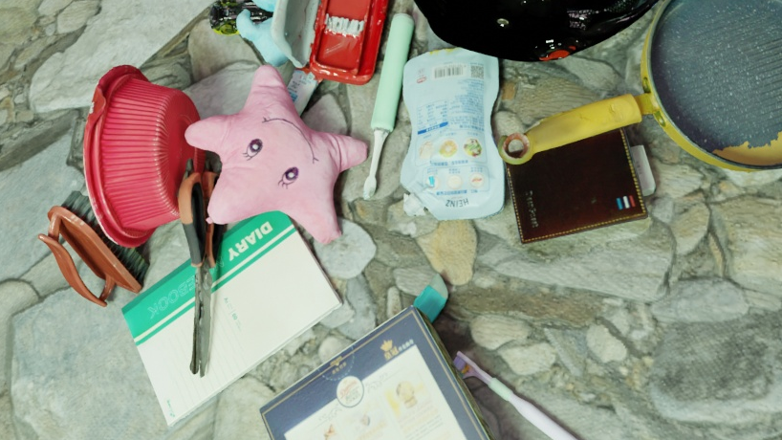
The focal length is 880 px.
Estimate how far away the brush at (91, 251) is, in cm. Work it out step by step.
Edge pixels: (51, 207), (136, 292)
Real size across the view ≈ 12.5 cm
Apparent size = √((136 - 51)² + (292 - 207)²) = 120 px
Distance = focal length × real size / apparent size = 880 × 12.5 / 120 = 91.7 cm
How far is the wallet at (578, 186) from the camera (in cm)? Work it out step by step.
Edge pixels: (513, 206), (636, 173)
Real size across the view ≈ 12.2 cm
Apparent size = √((636 - 513)² + (206 - 173)²) = 127 px
Distance = focal length × real size / apparent size = 880 × 12.2 / 127 = 84.5 cm
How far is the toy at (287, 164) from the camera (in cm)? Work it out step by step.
Edge pixels: (188, 144), (366, 144)
Real size across the view ≈ 18.7 cm
Apparent size = 366 - 188 = 178 px
Distance = focal length × real size / apparent size = 880 × 18.7 / 178 = 92.4 cm
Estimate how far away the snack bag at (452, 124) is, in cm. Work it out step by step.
Edge pixels: (452, 48), (452, 219)
Real size across the view ≈ 17.9 cm
Apparent size = 219 - 48 = 171 px
Distance = focal length × real size / apparent size = 880 × 17.9 / 171 = 92.1 cm
